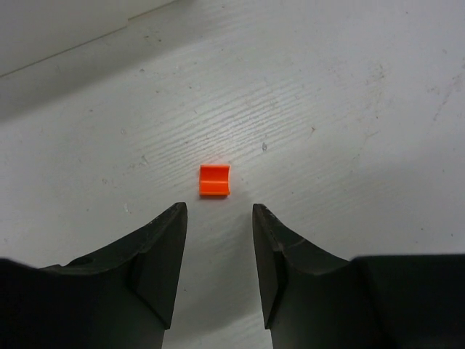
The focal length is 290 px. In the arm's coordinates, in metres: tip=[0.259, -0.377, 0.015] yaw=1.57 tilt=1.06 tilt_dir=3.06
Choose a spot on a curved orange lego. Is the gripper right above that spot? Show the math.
Curved orange lego: at (213, 183)
Going straight down, the gripper lands at: (221, 210)
Gap right in the picture ~ -0.005 m
Gap up in the picture ~ 0.014 m
Picture right, in the arm's axes = (cos(yaw), sin(yaw)) = (cos(1.57), sin(1.57)) = (0.001, 1.000)
Picture up, in the arm's axes = (-sin(yaw), cos(yaw)) = (-1.000, 0.001)
Move = gap right * picture right + gap up * picture up = -0.005 * (0.001, 1.000) + 0.014 * (-1.000, 0.001) = (-0.014, -0.005) m
New position = tip + move = (0.259, -0.377) + (-0.014, -0.005) = (0.245, -0.382) m
Distance to move = sqrt((-0.014)**2 + (-0.005)**2) = 0.015 m
Lined up (within 0.02 m)? 0.015 < 0.02, so yes
